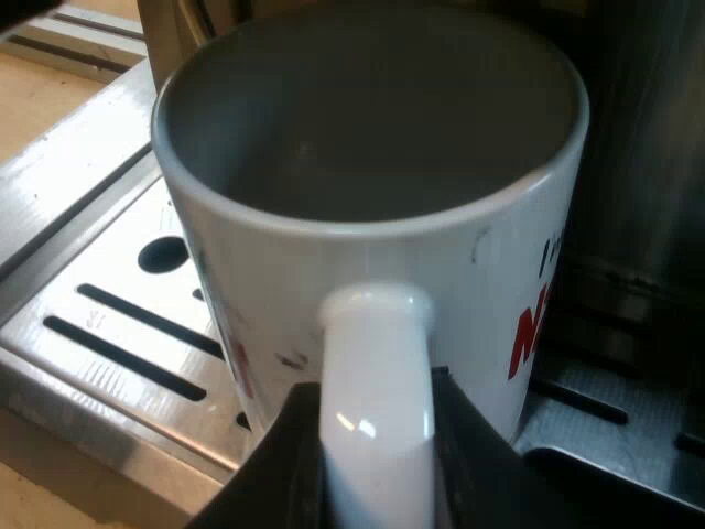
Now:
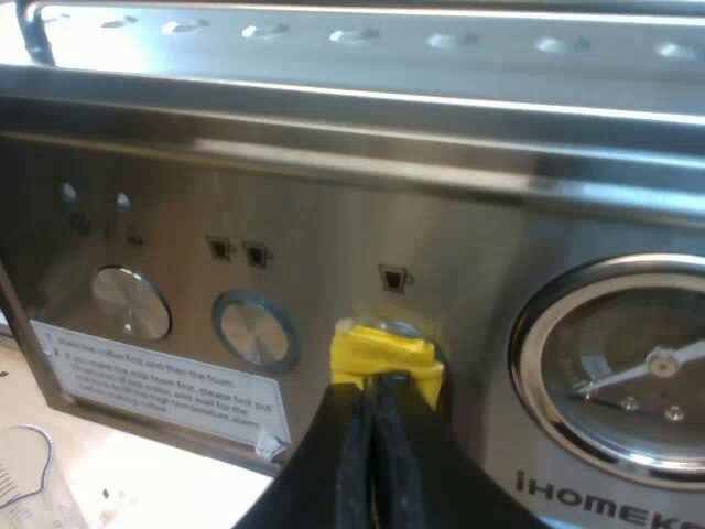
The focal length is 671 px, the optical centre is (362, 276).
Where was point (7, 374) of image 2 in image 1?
out of view
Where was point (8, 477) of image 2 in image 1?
out of view
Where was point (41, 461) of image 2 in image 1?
out of view
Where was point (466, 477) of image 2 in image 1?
on the gripper
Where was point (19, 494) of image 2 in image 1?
out of view
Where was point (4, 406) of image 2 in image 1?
out of view
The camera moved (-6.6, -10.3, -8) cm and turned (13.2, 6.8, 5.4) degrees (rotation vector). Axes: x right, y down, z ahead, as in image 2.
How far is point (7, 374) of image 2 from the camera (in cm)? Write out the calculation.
Match in image 1: out of view, so can't triangulate
Depth ≈ 54.5 cm
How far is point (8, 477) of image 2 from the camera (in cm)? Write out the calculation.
Match in image 1: out of view, so can't triangulate
Depth ≈ 45.8 cm
